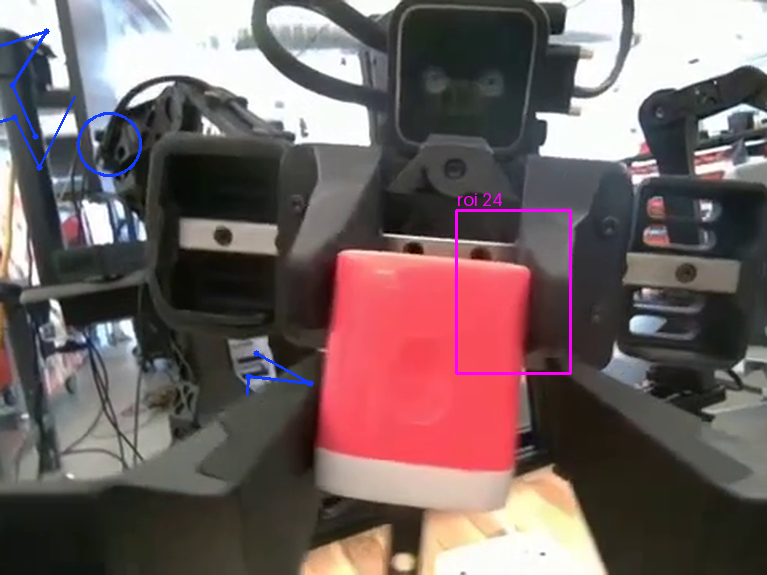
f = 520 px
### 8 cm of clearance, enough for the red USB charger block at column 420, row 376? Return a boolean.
true

